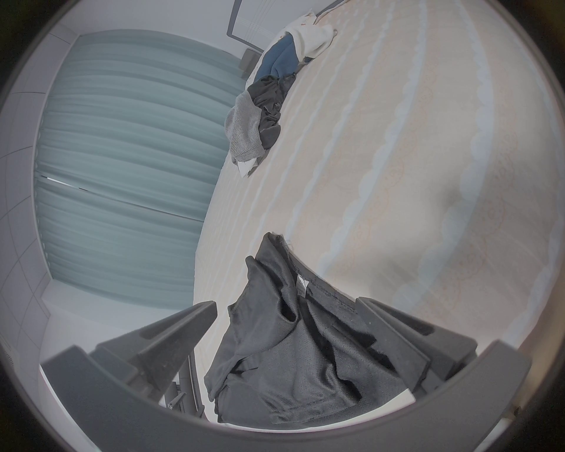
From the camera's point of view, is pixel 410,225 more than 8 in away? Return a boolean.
False
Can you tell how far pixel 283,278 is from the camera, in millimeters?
168
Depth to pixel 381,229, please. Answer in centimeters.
10.5
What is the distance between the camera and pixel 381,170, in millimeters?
113
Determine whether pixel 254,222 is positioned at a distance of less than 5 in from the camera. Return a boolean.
False
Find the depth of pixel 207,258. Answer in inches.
29.4
